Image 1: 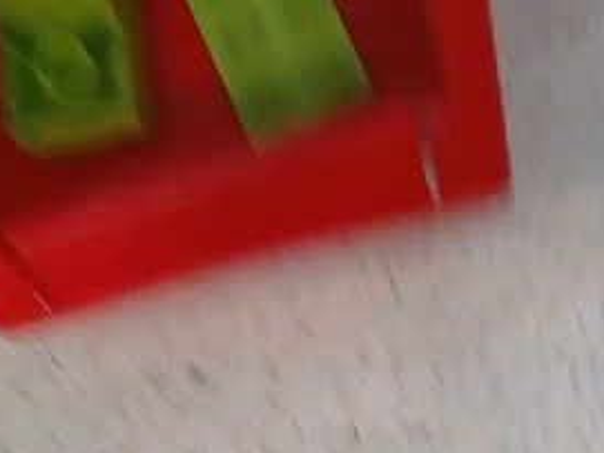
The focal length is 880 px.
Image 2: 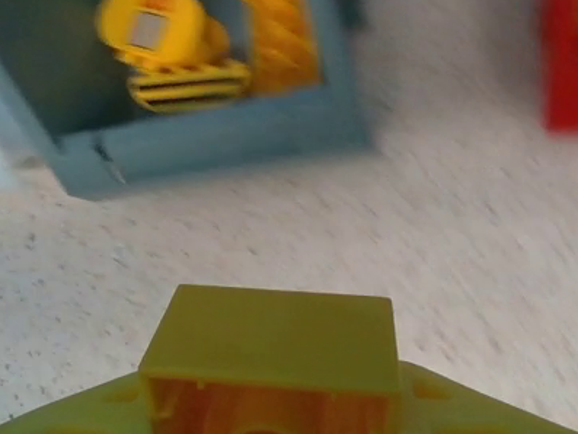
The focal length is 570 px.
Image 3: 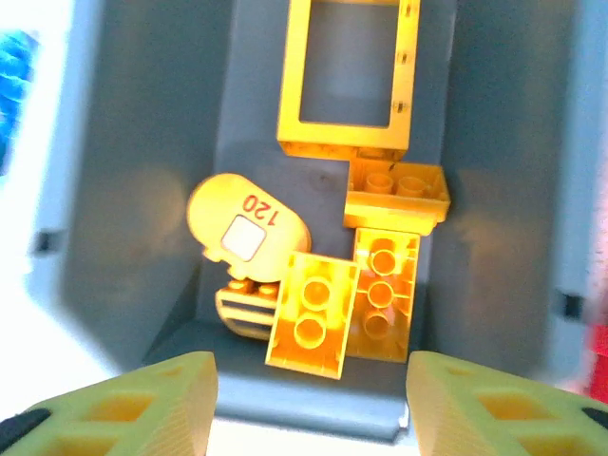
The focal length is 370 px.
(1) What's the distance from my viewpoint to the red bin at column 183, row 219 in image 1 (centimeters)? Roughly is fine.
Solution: Around 18 cm.
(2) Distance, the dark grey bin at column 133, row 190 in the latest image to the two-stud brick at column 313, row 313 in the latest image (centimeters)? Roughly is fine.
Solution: approx 9 cm
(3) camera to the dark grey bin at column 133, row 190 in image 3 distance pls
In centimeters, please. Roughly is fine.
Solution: I'd estimate 13 cm.
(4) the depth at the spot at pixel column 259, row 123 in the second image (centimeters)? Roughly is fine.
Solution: That's 24 cm.
